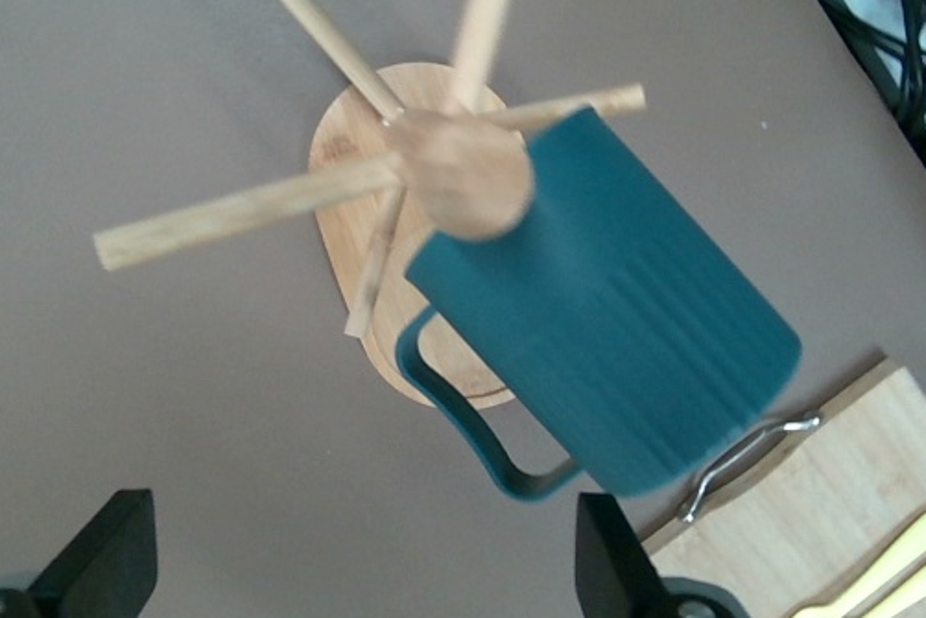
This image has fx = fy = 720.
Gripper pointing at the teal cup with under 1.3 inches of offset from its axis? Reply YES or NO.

NO.

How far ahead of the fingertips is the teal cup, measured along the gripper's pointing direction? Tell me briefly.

The teal cup: 1.2 inches.

